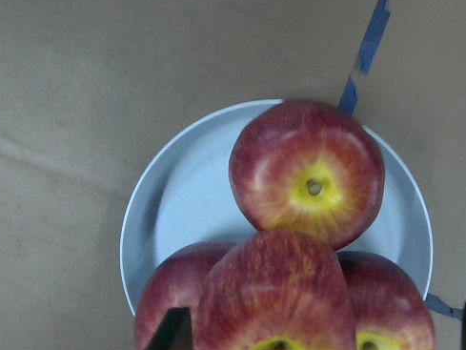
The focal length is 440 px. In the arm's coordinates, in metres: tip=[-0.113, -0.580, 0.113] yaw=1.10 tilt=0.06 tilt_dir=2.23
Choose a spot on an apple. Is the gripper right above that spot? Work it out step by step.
Apple: pixel (275, 307)
Going straight down, the gripper lands at: (324, 315)
Error right in the image: about -0.018 m
Error up in the image: about 0.007 m
Image right, in the arm's axes = (cos(yaw), sin(yaw)) = (cos(1.10), sin(1.10)) = (0.454, 0.891)
Image up, in the arm's axes = (-sin(yaw), cos(yaw)) = (-0.891, 0.454)
Move = error right * image right + error up * image up = -0.018 * (0.454, 0.891) + 0.007 * (-0.891, 0.454) = (-0.014, -0.013) m
Target = tip + move = (-0.113, -0.580) + (-0.014, -0.013) = (-0.127, -0.593) m
Distance to move = sqrt((-0.014)^2 + (-0.013)^2) = 0.019 m
Lined up (within 0.02 m)? 0.019 < 0.02, so yes
